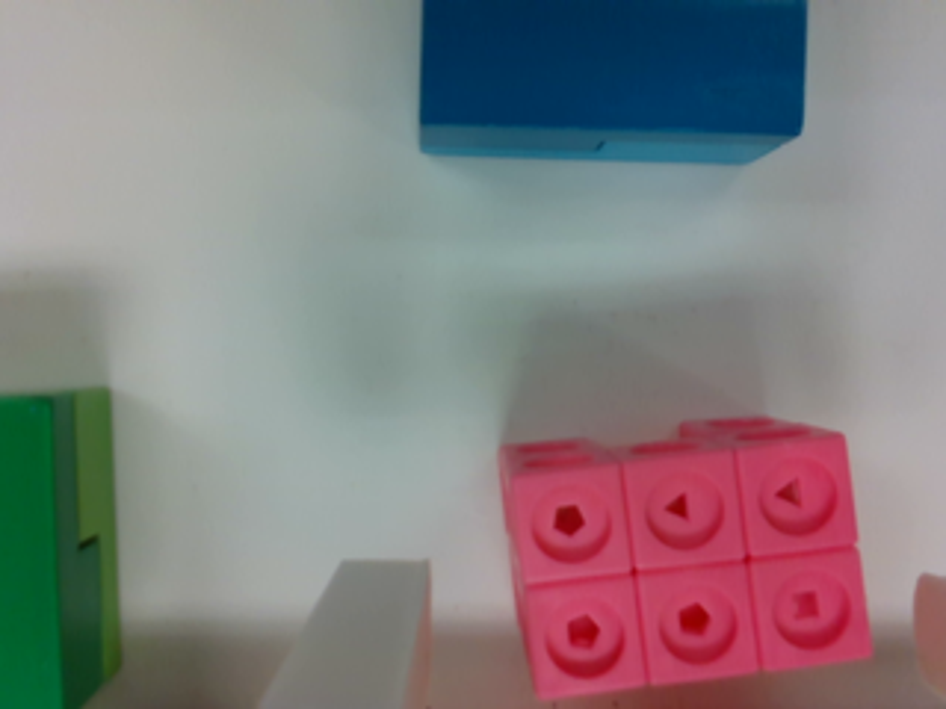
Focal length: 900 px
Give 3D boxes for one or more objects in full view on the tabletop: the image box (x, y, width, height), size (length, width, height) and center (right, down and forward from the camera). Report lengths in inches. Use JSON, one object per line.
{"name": "pink cube block", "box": [503, 443, 130, 142], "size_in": [0.8, 0.8, 1.5], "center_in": [0.6, 1.1, 6.9]}

